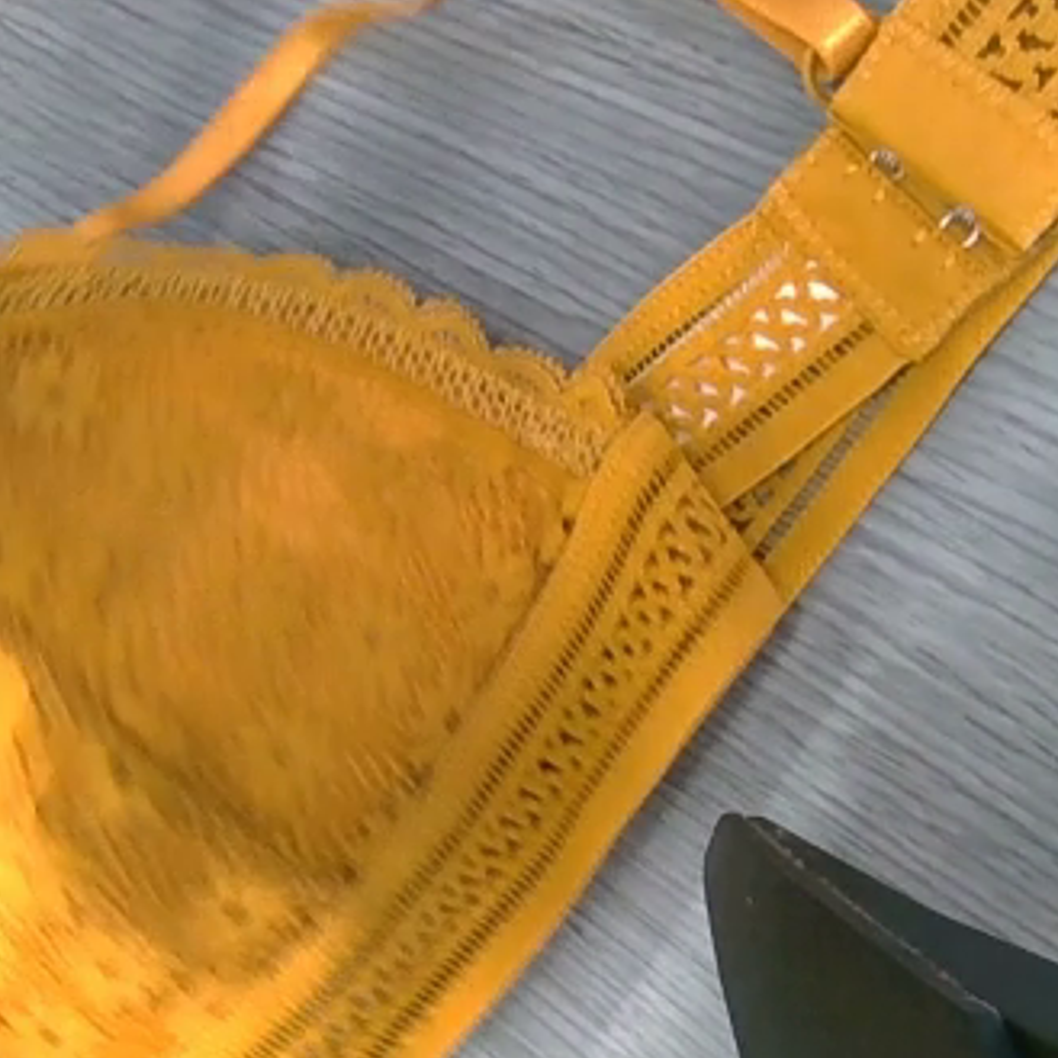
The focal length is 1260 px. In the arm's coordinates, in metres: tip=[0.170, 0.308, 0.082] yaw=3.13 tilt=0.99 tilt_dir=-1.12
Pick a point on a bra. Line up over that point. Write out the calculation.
Bra: at (294, 693)
Where the gripper would land: (469, 814)
Gap right in the image ≈ -0.019 m
Gap up in the image ≈ 0.017 m
Image right, in the arm's axes = (cos(yaw), sin(yaw)) = (cos(3.13), sin(3.13)) = (-1.000, 0.012)
Image up, in the arm's axes = (-sin(yaw), cos(yaw)) = (-0.012, -1.000)
Move = gap right × image right + gap up × image up = -0.019 × (-1.000, 0.012) + 0.017 × (-0.012, -1.000) = (0.019, -0.017) m
Goal = tip + move = (0.170, 0.308) + (0.019, -0.017) = (0.189, 0.291) m
Length of the move = √(0.019² + (-0.017)²) = 0.025 m
Already lined up (within 0.02 m)? 0.025 ≥ 0.02, so no
